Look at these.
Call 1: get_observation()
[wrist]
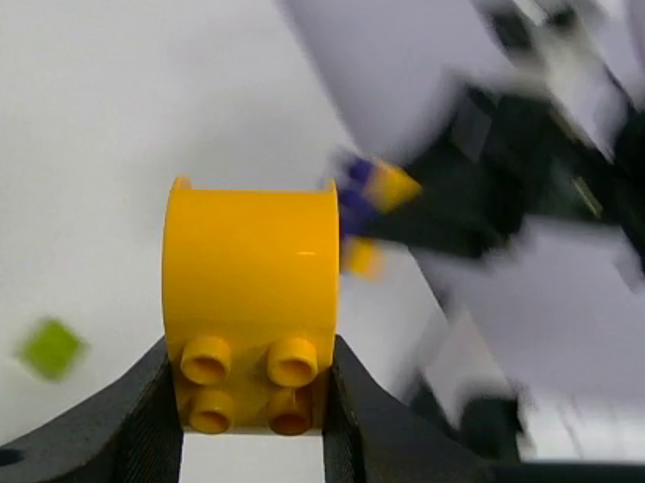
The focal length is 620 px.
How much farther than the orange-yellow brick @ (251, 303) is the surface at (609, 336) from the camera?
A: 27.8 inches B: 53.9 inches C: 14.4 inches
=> A
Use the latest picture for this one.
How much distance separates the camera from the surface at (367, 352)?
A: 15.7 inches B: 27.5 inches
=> B
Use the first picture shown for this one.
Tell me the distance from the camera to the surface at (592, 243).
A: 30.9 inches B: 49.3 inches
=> A
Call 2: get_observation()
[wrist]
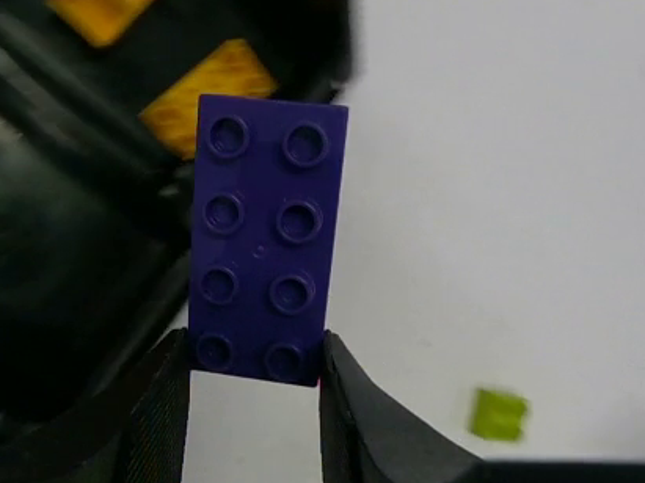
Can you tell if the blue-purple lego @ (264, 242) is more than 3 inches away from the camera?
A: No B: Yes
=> B
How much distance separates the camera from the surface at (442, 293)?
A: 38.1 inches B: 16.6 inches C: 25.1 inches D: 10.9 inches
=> B
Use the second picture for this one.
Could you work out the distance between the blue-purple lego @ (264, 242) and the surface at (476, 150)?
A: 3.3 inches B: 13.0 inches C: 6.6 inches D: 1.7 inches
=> B
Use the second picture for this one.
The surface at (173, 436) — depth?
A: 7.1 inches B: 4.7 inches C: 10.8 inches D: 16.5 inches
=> B
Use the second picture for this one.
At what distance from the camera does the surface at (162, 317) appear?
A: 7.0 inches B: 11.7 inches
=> B
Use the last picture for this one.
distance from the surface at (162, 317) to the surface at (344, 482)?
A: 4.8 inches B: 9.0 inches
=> B
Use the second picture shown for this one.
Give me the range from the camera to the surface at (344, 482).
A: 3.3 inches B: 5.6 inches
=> A
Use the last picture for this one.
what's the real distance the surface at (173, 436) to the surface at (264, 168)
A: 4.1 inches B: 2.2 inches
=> B
